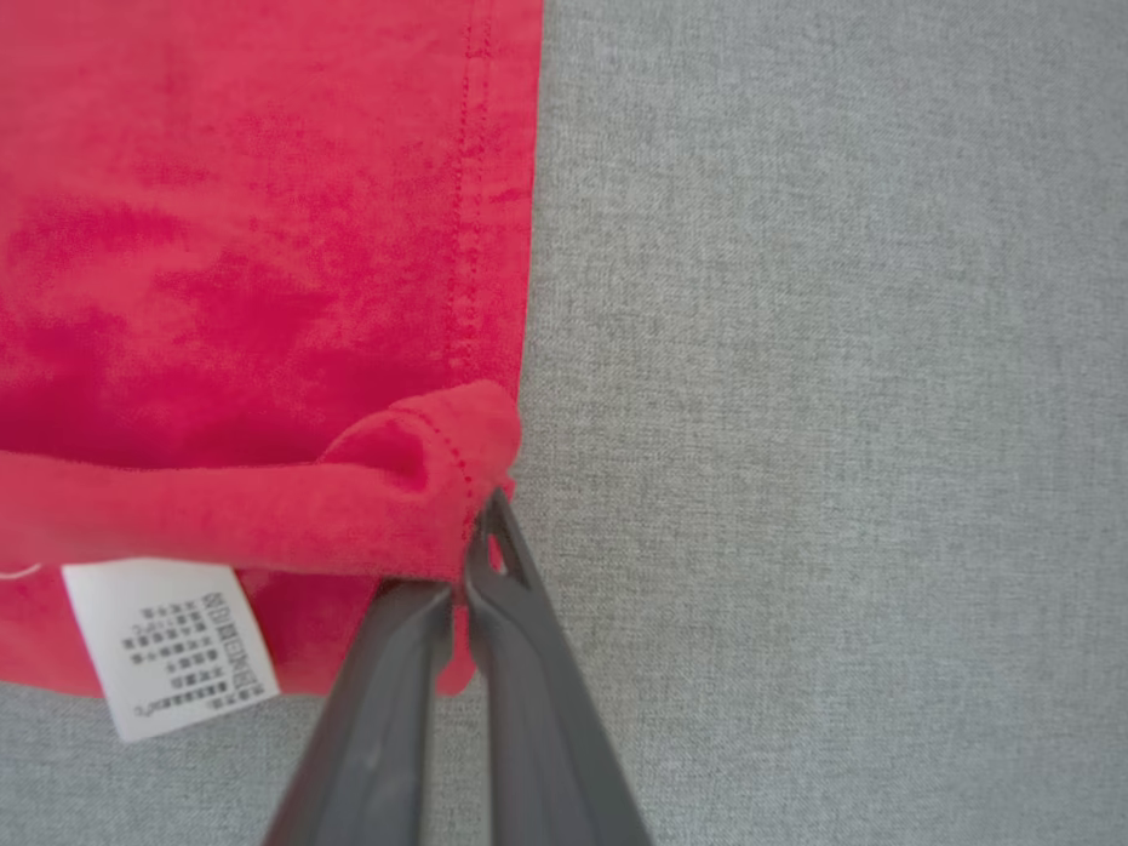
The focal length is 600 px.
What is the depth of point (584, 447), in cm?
13.7
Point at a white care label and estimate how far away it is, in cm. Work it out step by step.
Location: (171, 642)
Edges: (145, 562), (202, 722)
Apparent size = √((202 - 145)² + (722 - 562)²) = 170 px
Real size ≈ 2.7 cm
Depth = focal length × real size / apparent size = 600 × 2.7 / 170 = 9.5 cm
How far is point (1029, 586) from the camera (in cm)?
15.0
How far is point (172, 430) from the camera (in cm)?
12.5
